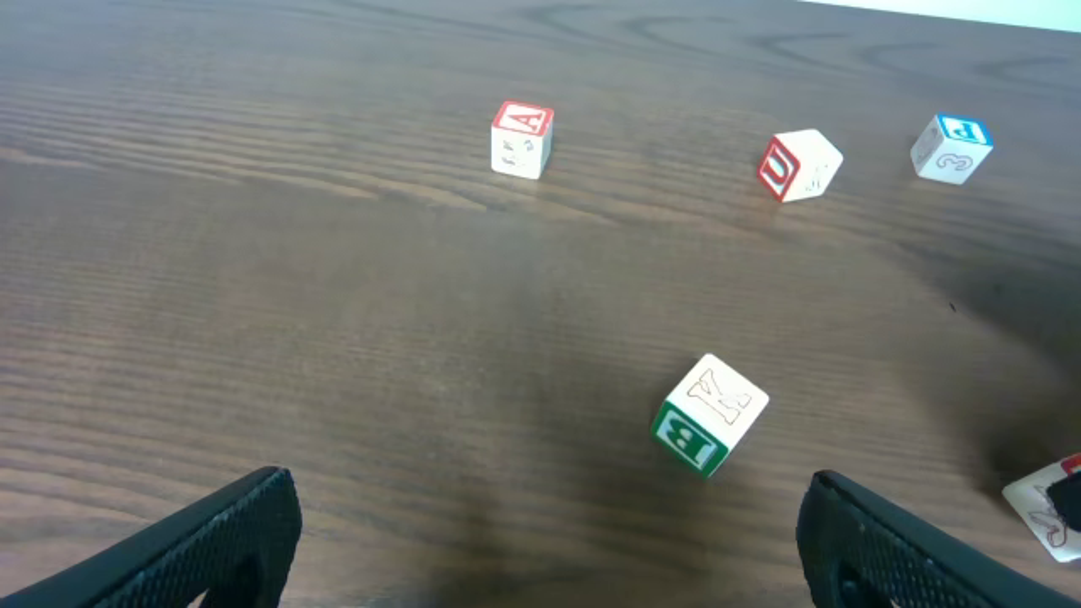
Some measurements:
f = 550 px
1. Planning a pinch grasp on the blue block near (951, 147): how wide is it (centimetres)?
3.9 centimetres
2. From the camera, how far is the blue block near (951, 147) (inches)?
13.4 inches
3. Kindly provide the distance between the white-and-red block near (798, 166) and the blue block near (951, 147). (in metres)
0.117 metres
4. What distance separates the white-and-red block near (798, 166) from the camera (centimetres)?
31.1 centimetres
